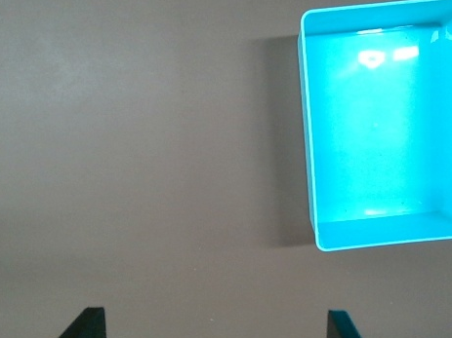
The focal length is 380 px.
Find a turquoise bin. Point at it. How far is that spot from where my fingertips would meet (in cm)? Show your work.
Where the fingertips would meet: at (220, 318), depth: about 16.4 cm
Turquoise bin: at (395, 72), depth: about 58.4 cm
Ahead = object depth - fingertip depth = 58.4 - 16.4 = 42.0 cm
Right of the fingertips: about 24.4 cm
Down from the fingertips: about -22.8 cm
Straight-line distance = sqrt(ahead^2 + right^2 + down^2) = sqrt(42.0^2 + 24.4^2 + (-22.8)^2) = 53.7 cm
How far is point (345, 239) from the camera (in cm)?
55.3
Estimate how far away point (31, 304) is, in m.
0.647
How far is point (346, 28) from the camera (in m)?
0.554
